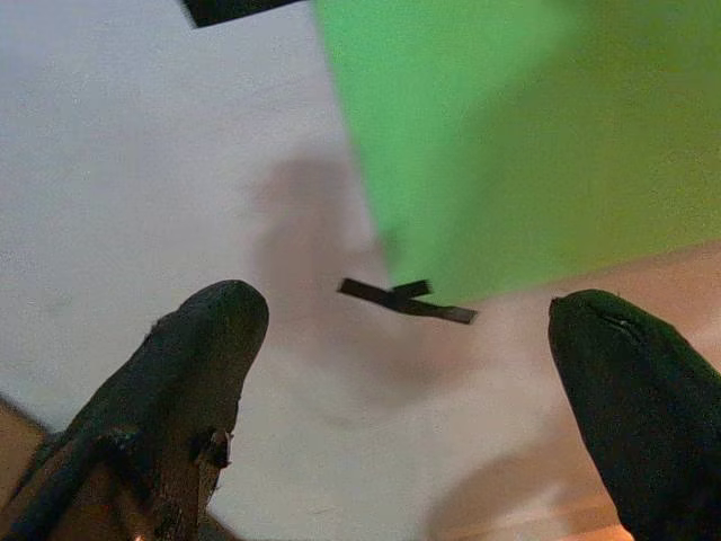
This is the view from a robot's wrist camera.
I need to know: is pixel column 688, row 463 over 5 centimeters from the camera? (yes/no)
yes

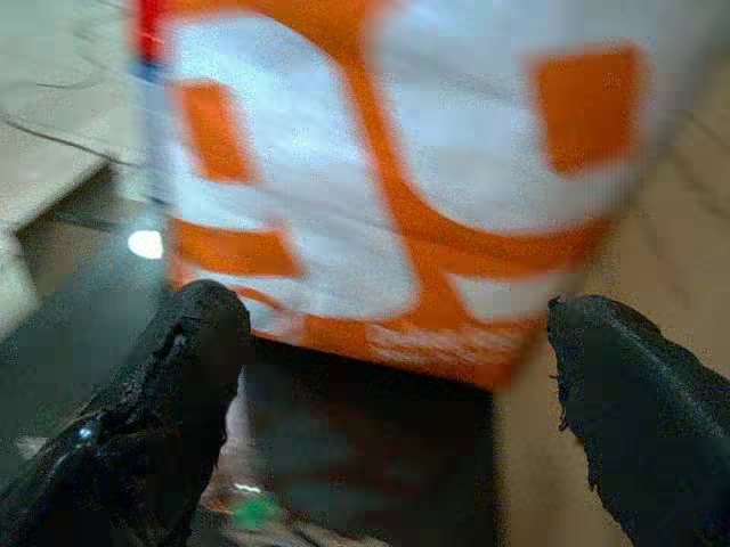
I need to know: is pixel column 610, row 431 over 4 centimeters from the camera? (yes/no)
yes

